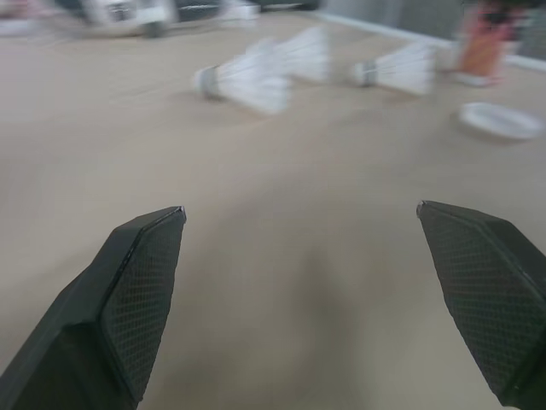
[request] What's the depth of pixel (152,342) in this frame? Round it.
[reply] It's 3 in away.
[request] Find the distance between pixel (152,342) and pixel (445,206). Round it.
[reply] About 3 in apart.
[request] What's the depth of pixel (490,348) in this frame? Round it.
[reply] Estimated at 3 in.
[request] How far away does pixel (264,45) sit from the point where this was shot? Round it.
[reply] I'd estimate 11 in.
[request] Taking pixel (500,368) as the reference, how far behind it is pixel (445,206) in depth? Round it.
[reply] Pixel (445,206) is 1 in farther back.
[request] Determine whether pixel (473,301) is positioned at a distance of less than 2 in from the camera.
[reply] No
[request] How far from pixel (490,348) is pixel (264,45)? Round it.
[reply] approx 11 in
